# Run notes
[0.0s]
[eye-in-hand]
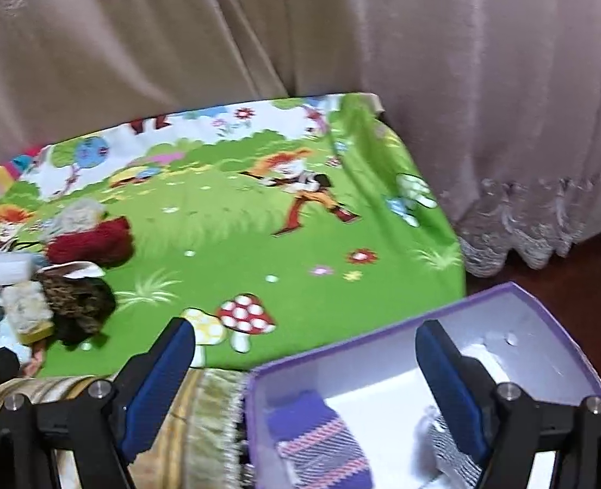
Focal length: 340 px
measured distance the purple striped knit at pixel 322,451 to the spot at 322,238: 253 millimeters
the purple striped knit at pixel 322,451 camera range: 284 millimeters
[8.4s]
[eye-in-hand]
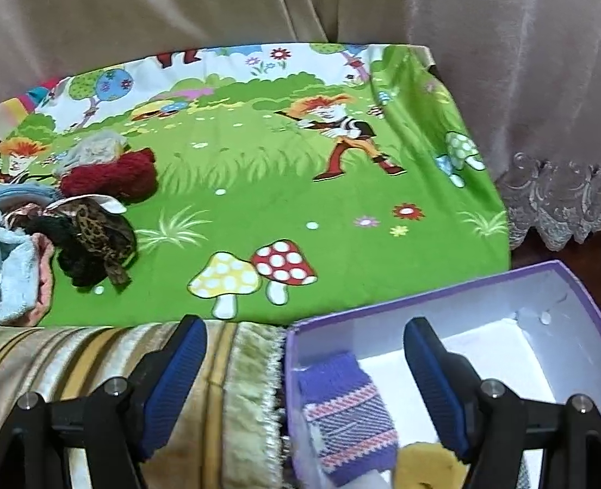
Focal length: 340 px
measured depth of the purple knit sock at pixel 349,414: 280 millimeters
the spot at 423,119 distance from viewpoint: 443 millimeters
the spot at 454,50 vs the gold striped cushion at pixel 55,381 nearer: the gold striped cushion at pixel 55,381
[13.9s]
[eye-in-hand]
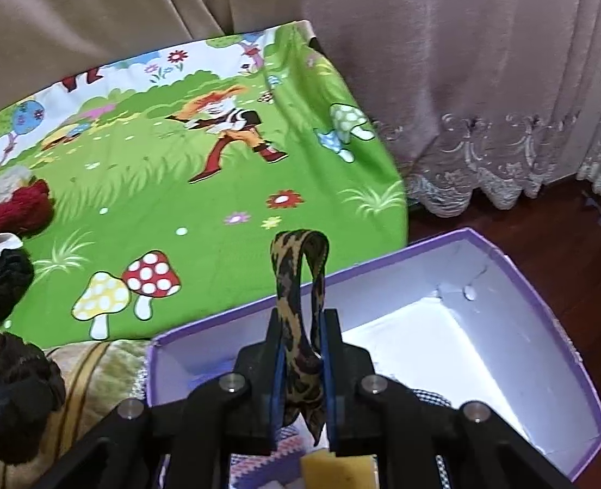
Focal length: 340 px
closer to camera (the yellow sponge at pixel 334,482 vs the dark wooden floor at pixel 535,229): the yellow sponge
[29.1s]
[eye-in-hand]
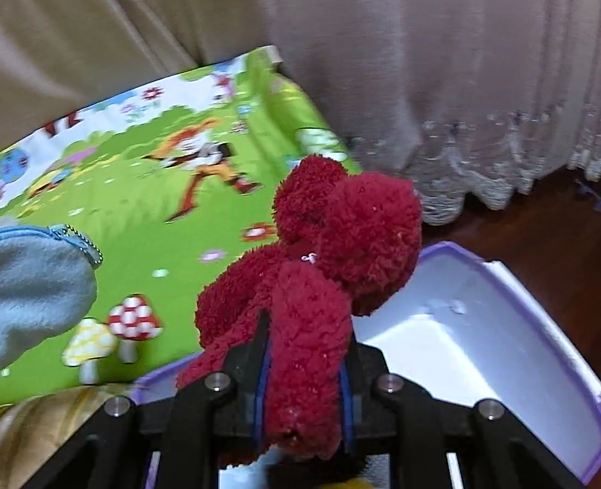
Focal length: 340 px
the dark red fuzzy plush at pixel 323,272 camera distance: 107 millimeters
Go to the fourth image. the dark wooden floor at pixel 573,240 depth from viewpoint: 993 millimeters
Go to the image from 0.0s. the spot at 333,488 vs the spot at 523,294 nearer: the spot at 333,488
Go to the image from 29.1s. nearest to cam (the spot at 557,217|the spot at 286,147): the spot at 286,147
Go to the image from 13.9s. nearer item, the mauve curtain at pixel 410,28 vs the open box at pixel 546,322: the open box
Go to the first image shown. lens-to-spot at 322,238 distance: 420 millimeters
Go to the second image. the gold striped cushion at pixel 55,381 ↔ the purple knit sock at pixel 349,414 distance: 243 millimeters
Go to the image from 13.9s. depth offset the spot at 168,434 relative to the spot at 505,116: -672 millimeters
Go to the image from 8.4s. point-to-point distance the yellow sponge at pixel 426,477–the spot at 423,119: 448 millimeters
